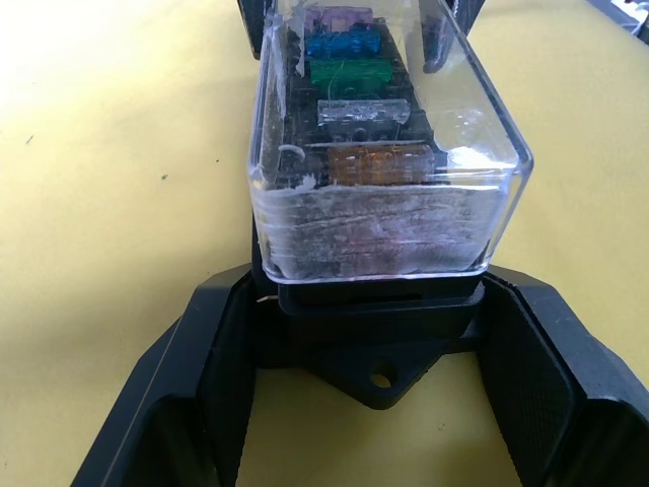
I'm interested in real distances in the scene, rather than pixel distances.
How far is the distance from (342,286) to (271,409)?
0.037 meters

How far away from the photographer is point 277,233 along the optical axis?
0.064 m

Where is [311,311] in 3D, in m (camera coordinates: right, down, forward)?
(-0.002, 0.012, 0.075)

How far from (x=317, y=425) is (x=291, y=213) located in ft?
0.163

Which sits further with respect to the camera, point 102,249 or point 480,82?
point 102,249

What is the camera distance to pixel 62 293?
107 millimetres

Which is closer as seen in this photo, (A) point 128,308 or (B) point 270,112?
(B) point 270,112

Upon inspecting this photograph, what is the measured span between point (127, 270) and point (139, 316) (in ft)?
0.053

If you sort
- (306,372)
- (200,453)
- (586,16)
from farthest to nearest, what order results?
1. (586,16)
2. (306,372)
3. (200,453)

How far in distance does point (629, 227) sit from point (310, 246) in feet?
0.331

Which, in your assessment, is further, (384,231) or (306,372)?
(306,372)

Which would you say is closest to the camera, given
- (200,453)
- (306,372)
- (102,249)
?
(200,453)

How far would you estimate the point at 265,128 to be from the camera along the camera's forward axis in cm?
6.7

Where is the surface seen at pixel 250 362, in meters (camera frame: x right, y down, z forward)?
(-0.015, 0.024, 0.081)

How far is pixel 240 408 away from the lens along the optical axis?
0.076 m

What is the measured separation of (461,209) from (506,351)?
31 millimetres

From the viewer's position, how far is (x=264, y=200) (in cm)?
6.6

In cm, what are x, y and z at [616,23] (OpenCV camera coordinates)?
(14.1, -10.7, 19.0)

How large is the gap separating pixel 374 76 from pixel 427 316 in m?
0.052

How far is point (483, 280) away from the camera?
0.274ft

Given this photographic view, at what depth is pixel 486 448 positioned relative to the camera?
0.272 ft

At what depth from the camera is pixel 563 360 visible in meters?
0.061

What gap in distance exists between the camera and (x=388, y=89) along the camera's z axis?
83mm
